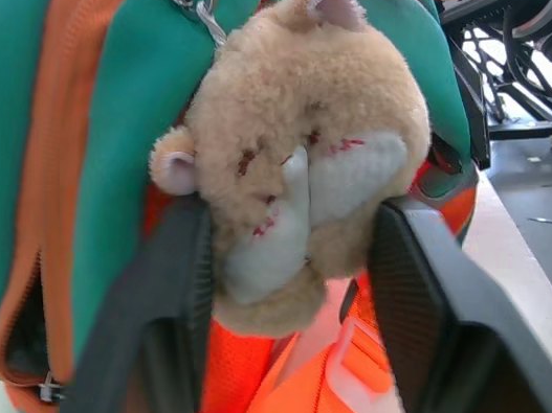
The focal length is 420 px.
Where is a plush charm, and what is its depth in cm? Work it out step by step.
Pixel: (307, 127)
Opposite edges: (195, 95), (374, 213)
Span in pixels = sqrt((374 - 195)**2 + (213 - 95)**2) = 214 px
True span ~ 4.5 cm
Depth = focal length * true span / span in pixels = 420 * 4.5 / 214 = 8.8 cm
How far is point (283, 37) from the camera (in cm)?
8.1
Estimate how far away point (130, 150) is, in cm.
9.2
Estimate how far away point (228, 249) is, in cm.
8.5
